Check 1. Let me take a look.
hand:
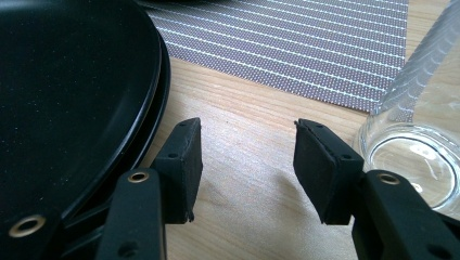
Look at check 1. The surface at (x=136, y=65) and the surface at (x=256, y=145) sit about 0.074 metres from each other.
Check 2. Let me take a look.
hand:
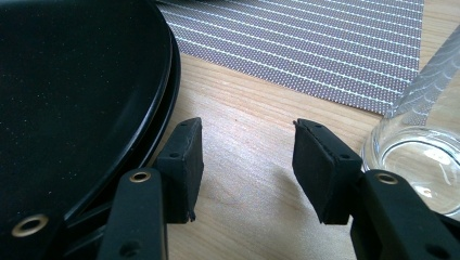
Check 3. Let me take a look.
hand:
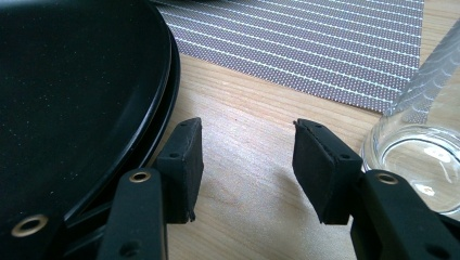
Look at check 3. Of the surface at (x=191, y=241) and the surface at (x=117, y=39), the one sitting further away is the surface at (x=117, y=39).
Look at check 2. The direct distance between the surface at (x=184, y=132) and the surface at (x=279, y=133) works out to 0.061 metres.
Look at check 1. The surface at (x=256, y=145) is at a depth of 0.126 metres.
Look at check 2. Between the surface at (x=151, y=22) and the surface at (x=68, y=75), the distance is 0.054 metres.
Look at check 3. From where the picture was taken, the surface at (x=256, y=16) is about 0.190 metres away.
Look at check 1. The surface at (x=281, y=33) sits 0.181 metres from the camera.
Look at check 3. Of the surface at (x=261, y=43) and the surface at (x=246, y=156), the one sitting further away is the surface at (x=261, y=43).
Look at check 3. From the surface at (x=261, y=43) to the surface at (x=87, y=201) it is 0.147 metres.
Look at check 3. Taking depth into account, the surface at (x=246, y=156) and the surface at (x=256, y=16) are 0.126 metres apart.
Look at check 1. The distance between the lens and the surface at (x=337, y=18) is 0.191 metres.
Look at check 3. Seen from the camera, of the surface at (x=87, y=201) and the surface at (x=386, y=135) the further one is the surface at (x=386, y=135).
